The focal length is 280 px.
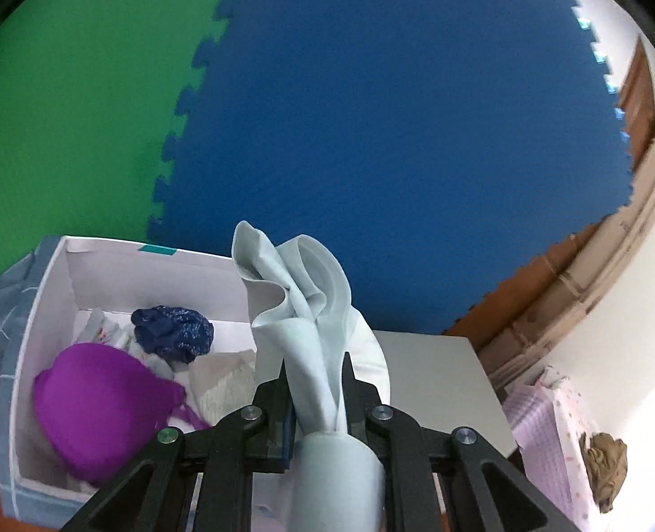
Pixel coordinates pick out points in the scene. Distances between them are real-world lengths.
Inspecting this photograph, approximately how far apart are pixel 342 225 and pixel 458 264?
0.36 meters

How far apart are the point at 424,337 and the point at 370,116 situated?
536 mm

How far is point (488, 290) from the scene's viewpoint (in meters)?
0.80

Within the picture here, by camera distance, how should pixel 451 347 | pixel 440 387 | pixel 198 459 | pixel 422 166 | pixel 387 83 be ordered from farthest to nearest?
1. pixel 451 347
2. pixel 440 387
3. pixel 422 166
4. pixel 387 83
5. pixel 198 459

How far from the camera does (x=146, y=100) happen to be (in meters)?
0.26

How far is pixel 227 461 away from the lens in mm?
52

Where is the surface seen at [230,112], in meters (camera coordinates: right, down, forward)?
(-0.127, -0.210, 0.314)

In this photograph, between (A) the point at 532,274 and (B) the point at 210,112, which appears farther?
(A) the point at 532,274

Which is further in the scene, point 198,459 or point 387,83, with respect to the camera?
point 387,83

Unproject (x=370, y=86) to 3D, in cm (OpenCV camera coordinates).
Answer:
(6.1, -25.2, 32.3)

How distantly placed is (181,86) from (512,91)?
52.1cm

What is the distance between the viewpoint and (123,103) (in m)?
0.25

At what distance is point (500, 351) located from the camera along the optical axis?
49.38 inches

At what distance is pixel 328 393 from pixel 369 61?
0.39 meters

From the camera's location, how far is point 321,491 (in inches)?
2.08

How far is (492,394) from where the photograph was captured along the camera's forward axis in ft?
2.12

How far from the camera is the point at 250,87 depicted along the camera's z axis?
0.29 meters

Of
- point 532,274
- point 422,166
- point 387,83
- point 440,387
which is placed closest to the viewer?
point 387,83

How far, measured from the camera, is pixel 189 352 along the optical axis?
263 mm

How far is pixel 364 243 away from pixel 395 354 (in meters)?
0.24

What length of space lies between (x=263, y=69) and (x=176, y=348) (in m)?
0.35

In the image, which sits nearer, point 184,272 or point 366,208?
point 184,272

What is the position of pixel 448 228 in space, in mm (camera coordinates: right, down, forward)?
(268, -86, 564)
